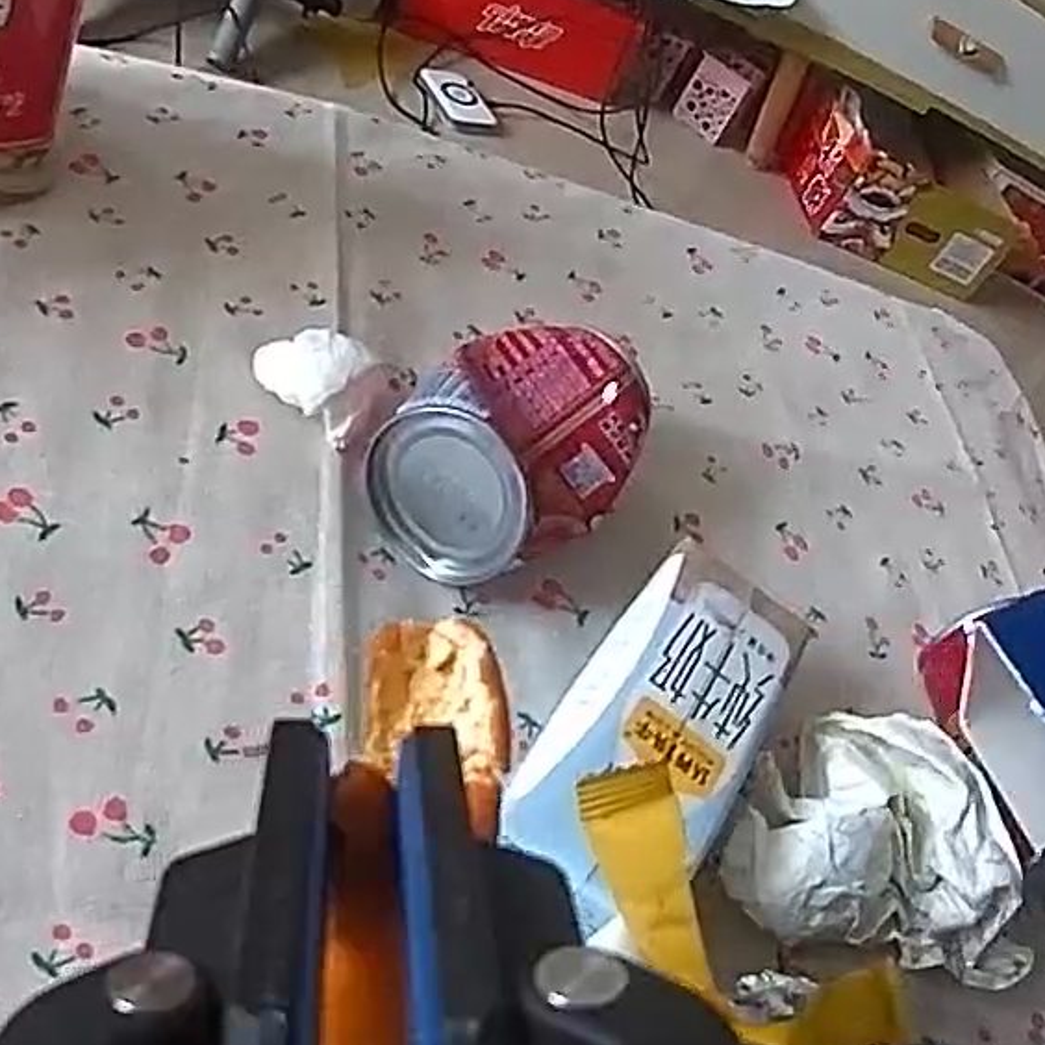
Side to side, the width of the red can at 516,441 is about 62 millimeters.
Measured from the camera, the red can at 516,441 is 322 millimeters away.
The box at 567,39 appears at a camera distance of 1234 millimeters.
